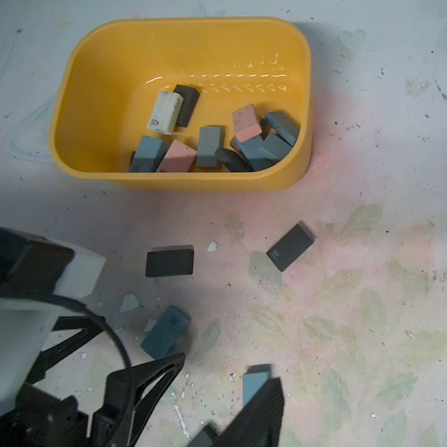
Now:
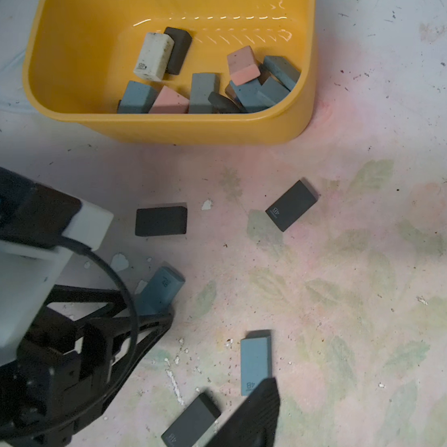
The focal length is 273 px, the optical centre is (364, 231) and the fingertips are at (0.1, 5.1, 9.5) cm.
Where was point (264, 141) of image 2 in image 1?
[265, 189]
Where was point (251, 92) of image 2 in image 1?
[253, 146]
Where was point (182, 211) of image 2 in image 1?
[189, 253]
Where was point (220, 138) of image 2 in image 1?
[226, 188]
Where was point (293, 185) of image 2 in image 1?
[291, 228]
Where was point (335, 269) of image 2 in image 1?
[330, 306]
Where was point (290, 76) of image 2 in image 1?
[290, 131]
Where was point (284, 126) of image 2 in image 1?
[285, 177]
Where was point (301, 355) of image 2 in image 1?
[299, 387]
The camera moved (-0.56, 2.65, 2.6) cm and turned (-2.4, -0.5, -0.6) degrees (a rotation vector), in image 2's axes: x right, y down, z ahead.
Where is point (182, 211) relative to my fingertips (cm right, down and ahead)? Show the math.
In image 1: (189, 253)
Lens distortion: small, but non-square pixels can throw off triangulation
Estimated depth ≈ 26.8 cm
Right of the camera = (x − centre x) × depth / focal length = (182 − 364) × 26.8 / 273 = -17.9 cm
Down from the camera = (y − centre y) × depth / focal length = (211 − 231) × 26.8 / 273 = -2.0 cm
Offset = (right, down, depth) − fingertips = (-17.9, -2.0, 26.8) − (0.1, 5.1, 9.5) = (-18.0, -7.1, 17.3) cm
Between the fingers? no
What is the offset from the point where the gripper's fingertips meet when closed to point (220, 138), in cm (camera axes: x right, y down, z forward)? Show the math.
In image 1: (226, 188)
Lens distortion: small, but non-square pixels can throw off triangulation
Estimated depth ≈ 25.6 cm
Right of the camera ≈ -13.5 cm
Down from the camera ≈ -8.2 cm
Offset = (right, down, depth) − fingertips = (-13.5, -8.2, 25.6) − (0.1, 5.1, 9.5) = (-13.6, -13.3, 16.1) cm
Between the fingers? no
